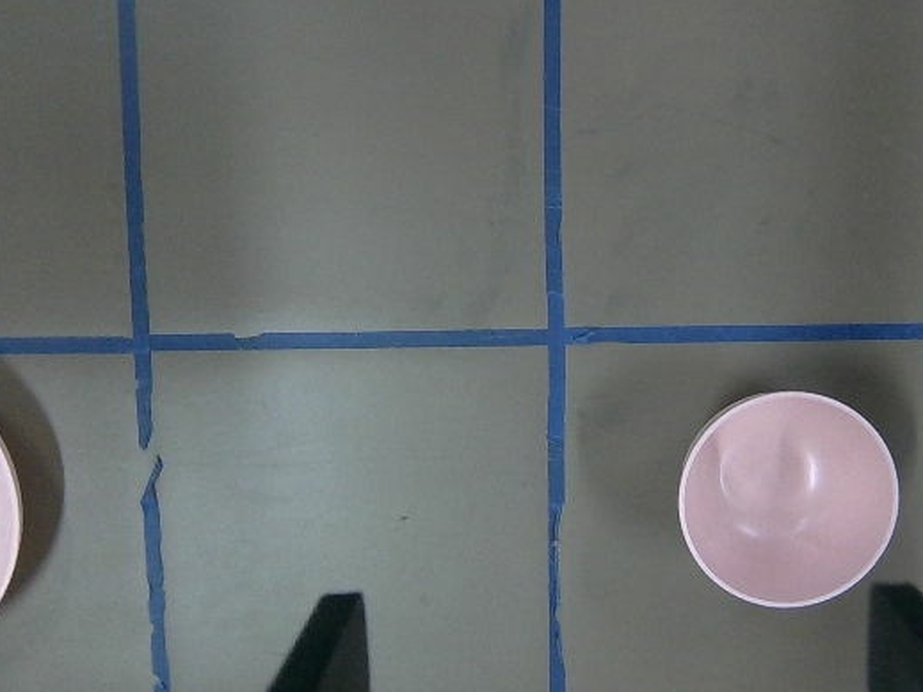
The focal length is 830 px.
Tell me the along-axis distance from the gripper's tips to the small deep pink bowl located at x=790, y=486. I need it in inches. A rough figure will do.
Answer: The small deep pink bowl located at x=790, y=486 is 13 inches ahead.
Give me the side offset to the small deep pink bowl located at x=790, y=486, measured from the fingertips. I need it in inches. A rough figure will do.
Answer: Close to 5 inches right.
